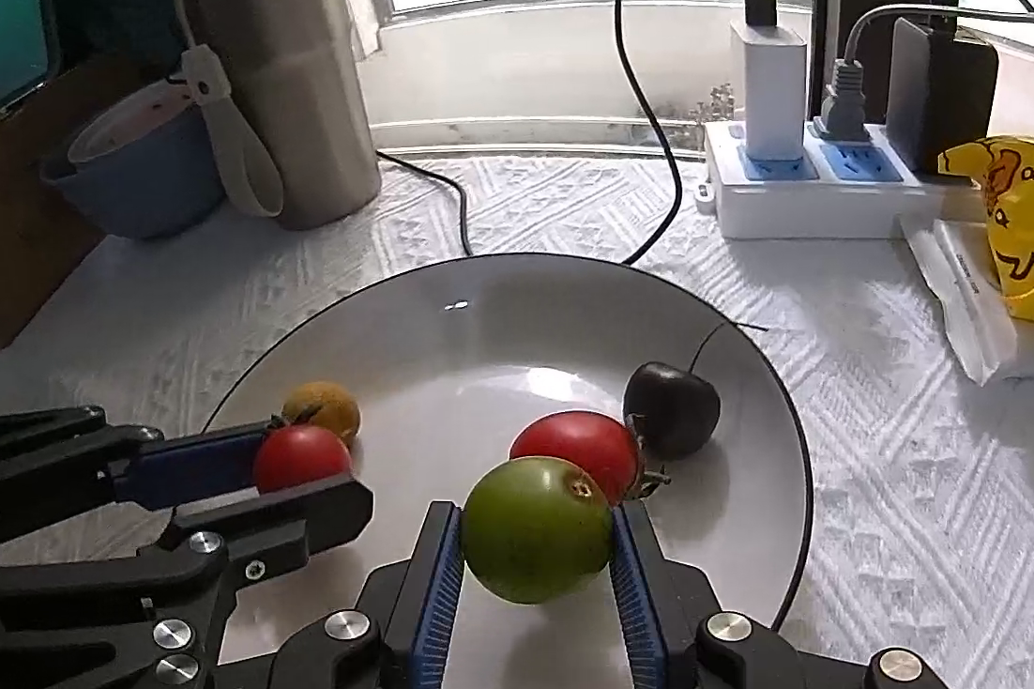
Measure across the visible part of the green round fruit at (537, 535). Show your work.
True size ≈ 3.0 cm
Edge pixels: (508, 462), (561, 595)
Size in the image = √((561 − 508)² + (595 − 462)²) = 143 px
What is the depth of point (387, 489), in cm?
17.3
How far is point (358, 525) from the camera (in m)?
0.142
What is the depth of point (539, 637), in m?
0.133
